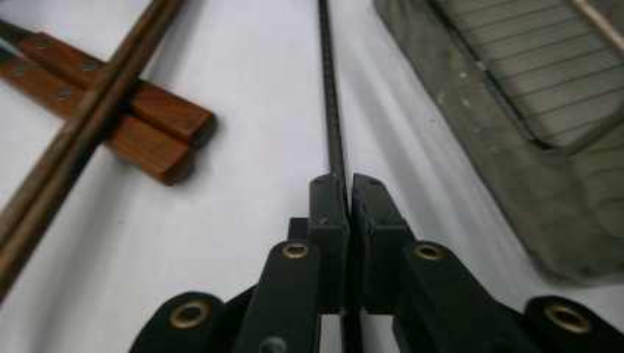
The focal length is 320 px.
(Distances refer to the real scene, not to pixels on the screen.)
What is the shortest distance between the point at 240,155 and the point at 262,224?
0.098ft

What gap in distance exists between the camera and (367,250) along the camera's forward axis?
0.239 feet

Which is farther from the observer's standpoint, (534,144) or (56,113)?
(56,113)

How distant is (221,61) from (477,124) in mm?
110

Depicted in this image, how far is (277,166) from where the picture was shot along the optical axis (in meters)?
0.122

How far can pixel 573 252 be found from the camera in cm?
8.7

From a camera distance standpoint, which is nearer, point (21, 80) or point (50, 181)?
point (50, 181)

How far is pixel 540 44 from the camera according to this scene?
0.145 m

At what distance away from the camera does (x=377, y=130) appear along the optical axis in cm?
12.8

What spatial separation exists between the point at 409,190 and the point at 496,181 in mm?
29

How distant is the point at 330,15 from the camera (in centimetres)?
15.7

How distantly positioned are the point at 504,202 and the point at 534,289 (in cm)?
2.9

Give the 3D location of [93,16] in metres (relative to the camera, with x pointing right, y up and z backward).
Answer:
(-0.111, 0.081, -0.161)

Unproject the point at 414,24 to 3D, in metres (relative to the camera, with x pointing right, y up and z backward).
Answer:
(0.041, 0.061, -0.128)

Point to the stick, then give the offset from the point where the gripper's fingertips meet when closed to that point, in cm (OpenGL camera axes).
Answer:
(334, 119), offset (0.0, 3.0, -1.8)

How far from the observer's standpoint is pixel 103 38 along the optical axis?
0.154m

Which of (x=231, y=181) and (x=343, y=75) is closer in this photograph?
(x=231, y=181)

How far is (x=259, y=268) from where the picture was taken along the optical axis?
107 mm
